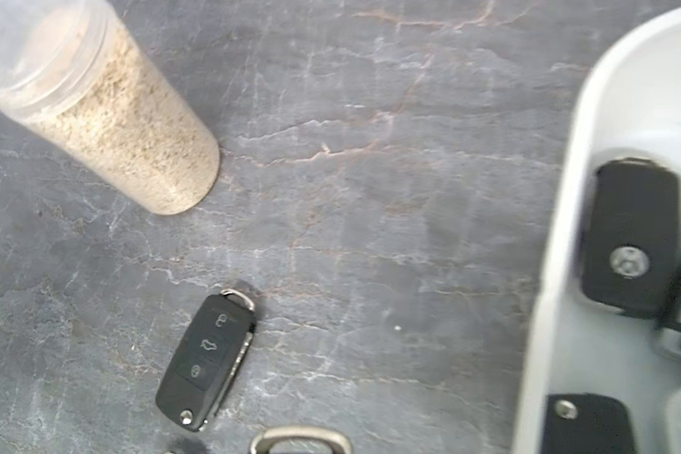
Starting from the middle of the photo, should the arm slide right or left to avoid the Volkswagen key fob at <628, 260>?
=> left
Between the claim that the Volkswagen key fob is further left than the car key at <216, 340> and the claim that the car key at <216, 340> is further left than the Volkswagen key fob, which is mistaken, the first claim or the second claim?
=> the first claim
